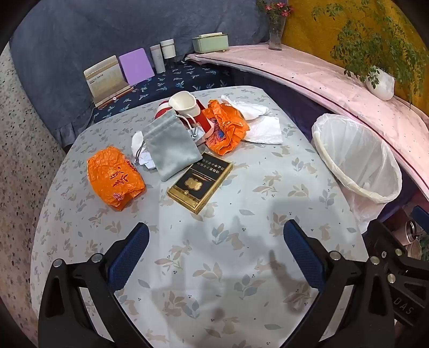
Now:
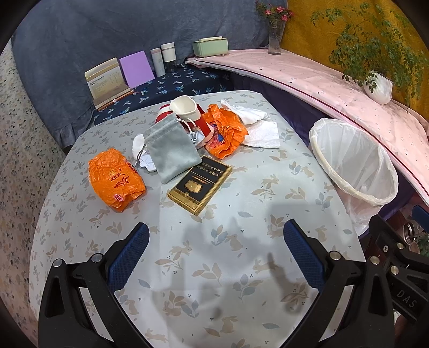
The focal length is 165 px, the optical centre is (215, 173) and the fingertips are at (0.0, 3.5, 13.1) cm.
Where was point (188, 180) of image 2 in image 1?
[188, 177]
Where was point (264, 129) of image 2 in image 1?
[266, 124]
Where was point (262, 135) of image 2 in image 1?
[263, 131]
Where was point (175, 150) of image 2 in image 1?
[174, 147]
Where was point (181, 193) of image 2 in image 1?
[181, 191]
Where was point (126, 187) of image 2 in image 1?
[125, 185]
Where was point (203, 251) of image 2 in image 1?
[204, 251]
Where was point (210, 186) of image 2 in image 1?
[211, 183]
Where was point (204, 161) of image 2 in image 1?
[204, 158]
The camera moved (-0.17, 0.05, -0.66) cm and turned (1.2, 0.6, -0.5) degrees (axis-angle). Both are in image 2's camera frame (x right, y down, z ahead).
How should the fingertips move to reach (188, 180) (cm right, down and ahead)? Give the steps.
In image 1: (188, 177)
Lens distortion: small
Corrected for the turn = (188, 177) rotated by (-1.2, -0.6, 0.5) degrees = (186, 180)
Disparity in x = 186 - 188 = -2 px, too small to triangulate
Estimated depth ≈ 24.5 cm
Right of the camera = (x - centre x) × depth / focal length = (188 - 215) × 24.5 / 165 = -4.0 cm
Down from the camera = (y - centre y) × depth / focal length = (180 - 173) × 24.5 / 165 = 1.0 cm
From the fingertips = (right, down, depth) - fingertips = (-4.0, 1.0, 24.5) - (0.0, 3.5, 13.1) = (-4.0, -2.5, 11.4) cm
Between the fingers? no
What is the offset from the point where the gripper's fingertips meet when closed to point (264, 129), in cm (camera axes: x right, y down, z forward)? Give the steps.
In image 1: (266, 124)
Lens distortion: small
Corrected for the turn = (266, 124) rotated by (-1.2, -0.6, 0.5) degrees = (264, 128)
Disparity in y = 128 - 129 = -1 px, too small to triangulate
Estimated depth ≈ 31.2 cm
Right of the camera ≈ 9.9 cm
Down from the camera ≈ -8.9 cm
From the fingertips = (right, down, depth) - fingertips = (9.9, -8.9, 31.2) - (0.0, 3.5, 13.1) = (9.9, -12.4, 18.1) cm
Between the fingers? no
